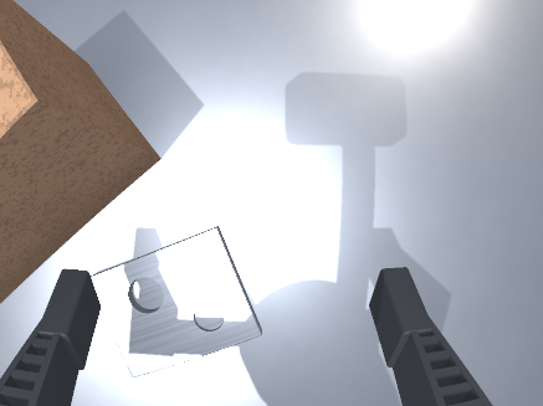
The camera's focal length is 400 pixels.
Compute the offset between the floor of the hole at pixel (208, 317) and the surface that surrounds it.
0.3 centimetres
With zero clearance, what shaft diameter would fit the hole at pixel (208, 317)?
1.4 centimetres
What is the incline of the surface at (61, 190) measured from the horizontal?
90°
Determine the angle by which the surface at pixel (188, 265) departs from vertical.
90°
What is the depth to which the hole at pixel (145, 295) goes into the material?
0.7 centimetres
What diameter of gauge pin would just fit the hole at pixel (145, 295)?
1.7 centimetres
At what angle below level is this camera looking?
88°
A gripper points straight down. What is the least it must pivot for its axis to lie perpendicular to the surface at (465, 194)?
0°
